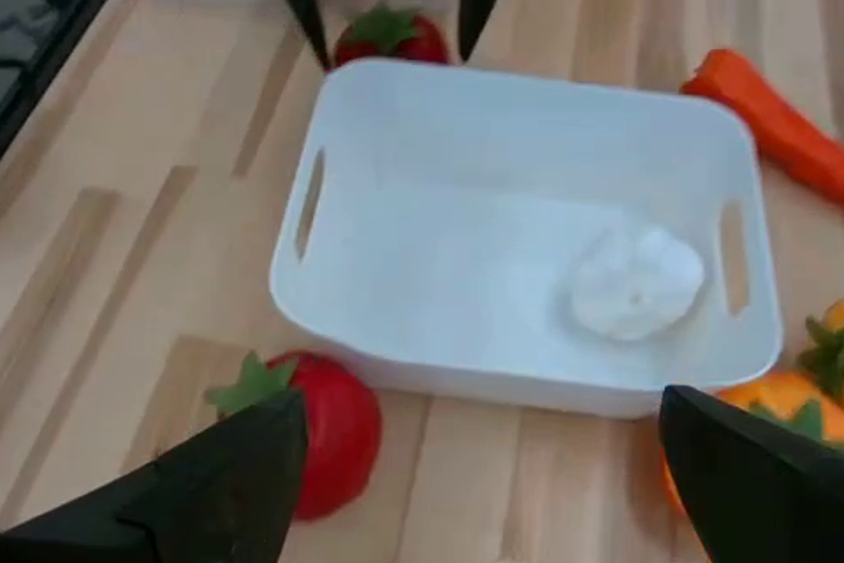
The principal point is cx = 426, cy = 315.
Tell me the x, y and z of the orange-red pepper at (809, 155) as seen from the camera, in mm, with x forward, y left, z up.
(330, -222, 94)
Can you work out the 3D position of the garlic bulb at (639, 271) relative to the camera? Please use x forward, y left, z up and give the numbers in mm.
(257, -94, 20)
